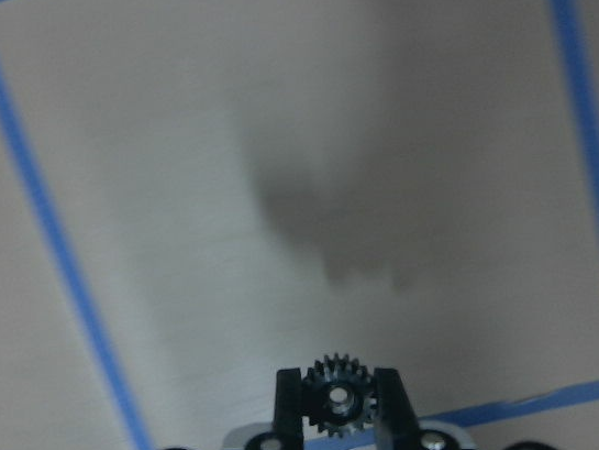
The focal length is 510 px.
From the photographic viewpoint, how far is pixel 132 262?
0.768ft

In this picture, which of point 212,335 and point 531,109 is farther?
point 212,335

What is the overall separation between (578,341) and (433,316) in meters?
0.07

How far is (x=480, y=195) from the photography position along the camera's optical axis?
220mm

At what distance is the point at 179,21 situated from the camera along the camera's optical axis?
8.33 inches

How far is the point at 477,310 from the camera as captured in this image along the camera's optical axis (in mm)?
231

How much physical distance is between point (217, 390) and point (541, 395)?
0.498ft

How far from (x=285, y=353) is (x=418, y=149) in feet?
0.36

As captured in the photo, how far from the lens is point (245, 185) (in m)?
0.22

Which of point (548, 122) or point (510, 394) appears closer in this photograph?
point (548, 122)

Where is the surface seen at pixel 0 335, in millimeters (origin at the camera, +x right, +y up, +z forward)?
(-143, -53, 244)

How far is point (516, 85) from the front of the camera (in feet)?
0.69

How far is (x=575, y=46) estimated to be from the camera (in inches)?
8.14

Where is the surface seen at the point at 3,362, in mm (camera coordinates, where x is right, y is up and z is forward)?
(-143, -67, 247)

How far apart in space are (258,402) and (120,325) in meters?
0.07

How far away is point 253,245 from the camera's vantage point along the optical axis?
230 mm

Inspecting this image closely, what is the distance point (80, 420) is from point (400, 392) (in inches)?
7.15

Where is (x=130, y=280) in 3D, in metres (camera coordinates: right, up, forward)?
(-0.078, -0.025, 0.236)

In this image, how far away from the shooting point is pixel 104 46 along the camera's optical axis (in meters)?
0.21

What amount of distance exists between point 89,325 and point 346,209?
5.22 inches

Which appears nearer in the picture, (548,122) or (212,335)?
(548,122)
